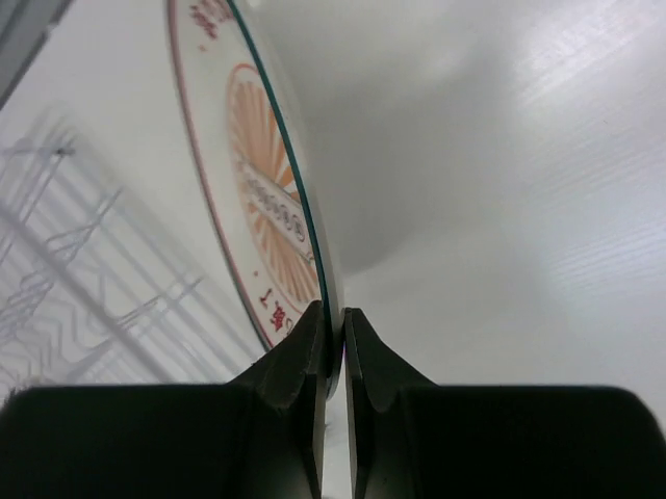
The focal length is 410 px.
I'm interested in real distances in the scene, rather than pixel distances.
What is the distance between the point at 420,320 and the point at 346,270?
0.072m

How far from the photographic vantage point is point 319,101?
0.287 metres

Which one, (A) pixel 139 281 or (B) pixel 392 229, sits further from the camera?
(A) pixel 139 281

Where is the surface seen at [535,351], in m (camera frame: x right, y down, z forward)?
(0.148, 0.074, 0.310)

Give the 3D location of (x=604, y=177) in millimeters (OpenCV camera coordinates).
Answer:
(163, -48, 250)

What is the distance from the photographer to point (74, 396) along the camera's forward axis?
3.4 cm

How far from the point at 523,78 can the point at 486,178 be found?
0.207 feet

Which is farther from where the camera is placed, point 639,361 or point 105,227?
point 105,227

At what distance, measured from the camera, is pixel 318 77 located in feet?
0.922

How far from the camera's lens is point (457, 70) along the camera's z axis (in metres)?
0.253

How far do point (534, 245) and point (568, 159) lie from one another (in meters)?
0.060

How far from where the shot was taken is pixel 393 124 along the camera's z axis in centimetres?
27.8

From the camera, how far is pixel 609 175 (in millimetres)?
249

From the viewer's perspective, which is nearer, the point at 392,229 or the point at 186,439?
the point at 186,439

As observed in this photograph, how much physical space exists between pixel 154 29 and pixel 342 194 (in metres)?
0.189

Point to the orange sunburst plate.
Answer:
(273, 198)

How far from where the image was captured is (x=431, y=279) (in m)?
0.313

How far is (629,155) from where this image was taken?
0.792ft
